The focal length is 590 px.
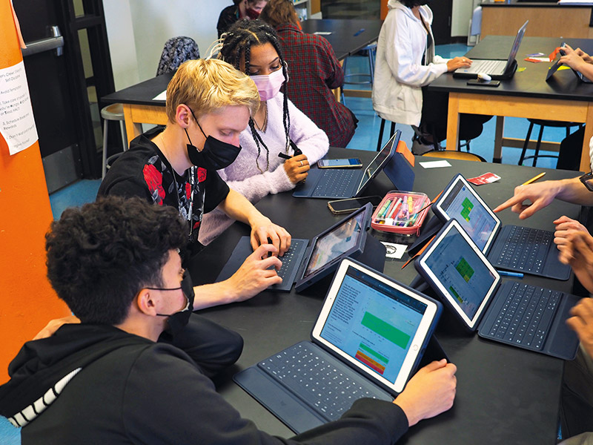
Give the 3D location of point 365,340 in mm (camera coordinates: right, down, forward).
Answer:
(157, 269, 1358)

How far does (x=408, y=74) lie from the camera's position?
12.8 feet

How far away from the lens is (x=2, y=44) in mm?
1989

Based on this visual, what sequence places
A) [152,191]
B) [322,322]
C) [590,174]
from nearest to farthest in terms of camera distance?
[322,322], [152,191], [590,174]

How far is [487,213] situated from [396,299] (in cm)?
86

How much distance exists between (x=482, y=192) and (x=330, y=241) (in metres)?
0.85

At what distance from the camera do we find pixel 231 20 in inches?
193

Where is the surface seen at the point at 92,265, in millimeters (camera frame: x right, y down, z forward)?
(-341, 72, 981)

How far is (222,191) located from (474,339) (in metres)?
1.10

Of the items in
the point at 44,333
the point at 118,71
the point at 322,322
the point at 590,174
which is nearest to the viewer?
the point at 44,333

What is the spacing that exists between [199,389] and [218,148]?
1.06 metres

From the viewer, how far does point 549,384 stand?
132 centimetres

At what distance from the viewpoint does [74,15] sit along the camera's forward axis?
13.9ft

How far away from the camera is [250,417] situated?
1.25 metres

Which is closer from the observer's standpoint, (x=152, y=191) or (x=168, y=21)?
(x=152, y=191)

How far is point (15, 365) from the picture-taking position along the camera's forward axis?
3.33ft

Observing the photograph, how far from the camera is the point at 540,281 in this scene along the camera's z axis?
174cm

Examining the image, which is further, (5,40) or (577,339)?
(5,40)

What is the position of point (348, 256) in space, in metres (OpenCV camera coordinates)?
(0.13, 0.09, 1.52)

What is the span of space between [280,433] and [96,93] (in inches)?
162

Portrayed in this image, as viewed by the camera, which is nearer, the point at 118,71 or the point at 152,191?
the point at 152,191

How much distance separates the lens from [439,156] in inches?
126

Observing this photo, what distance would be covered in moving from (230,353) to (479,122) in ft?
10.1
